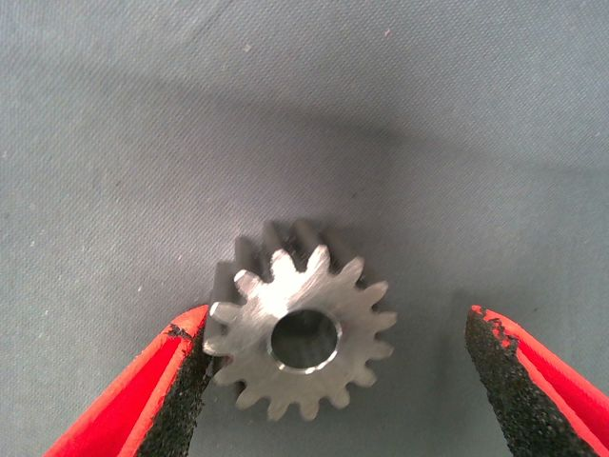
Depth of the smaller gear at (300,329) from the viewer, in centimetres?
8.7 cm.
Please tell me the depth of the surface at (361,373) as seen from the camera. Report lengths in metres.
0.083 m.
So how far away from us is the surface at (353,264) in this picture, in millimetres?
76 mm.
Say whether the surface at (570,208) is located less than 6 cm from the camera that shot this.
No.
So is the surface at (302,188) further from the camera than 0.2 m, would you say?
No.
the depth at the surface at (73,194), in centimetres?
8.7 cm.
